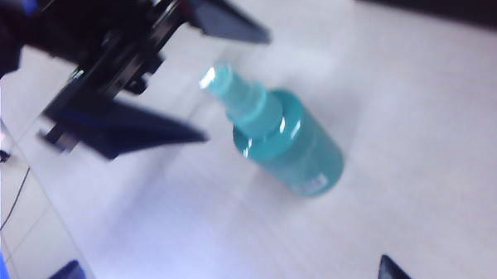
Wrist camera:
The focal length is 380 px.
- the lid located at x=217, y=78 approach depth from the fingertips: 10.4 cm
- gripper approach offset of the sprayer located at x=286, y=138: 10.8 cm
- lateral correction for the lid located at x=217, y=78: left
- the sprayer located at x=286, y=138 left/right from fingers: 1.6 cm right
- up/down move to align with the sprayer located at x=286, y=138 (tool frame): 3.6 cm down
